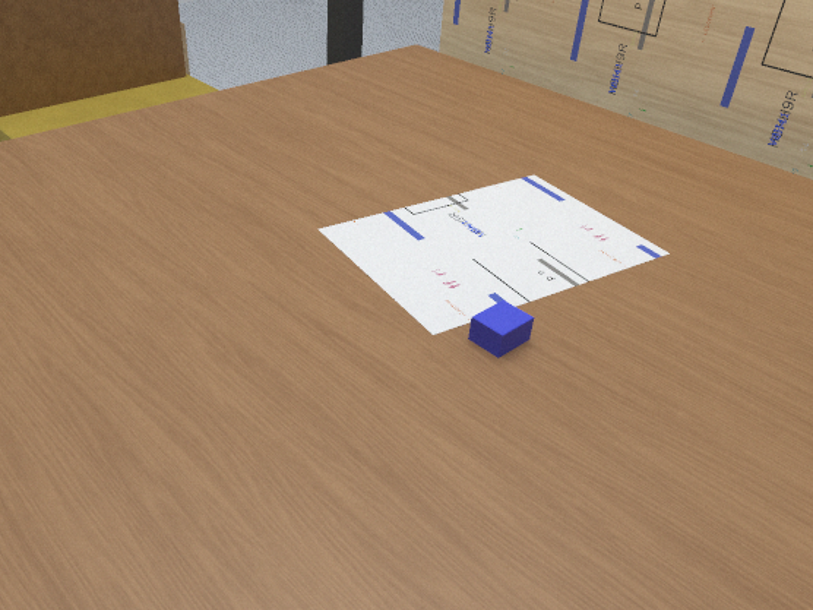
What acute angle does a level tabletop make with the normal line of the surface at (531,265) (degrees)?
90
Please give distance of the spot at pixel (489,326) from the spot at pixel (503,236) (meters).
0.203
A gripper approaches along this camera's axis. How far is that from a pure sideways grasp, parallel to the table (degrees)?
34
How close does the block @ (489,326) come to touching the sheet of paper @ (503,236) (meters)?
0.012
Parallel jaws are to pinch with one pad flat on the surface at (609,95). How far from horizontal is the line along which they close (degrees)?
0
